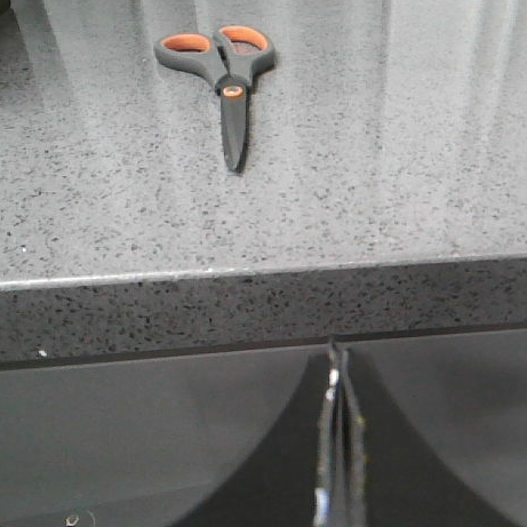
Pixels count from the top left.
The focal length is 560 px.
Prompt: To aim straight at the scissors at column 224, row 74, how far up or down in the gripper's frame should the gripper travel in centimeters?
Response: Up by 4.5 centimeters

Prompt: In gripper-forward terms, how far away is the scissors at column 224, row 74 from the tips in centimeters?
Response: 26.4 centimeters

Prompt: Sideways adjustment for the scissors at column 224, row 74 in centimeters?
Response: Left by 6.9 centimeters

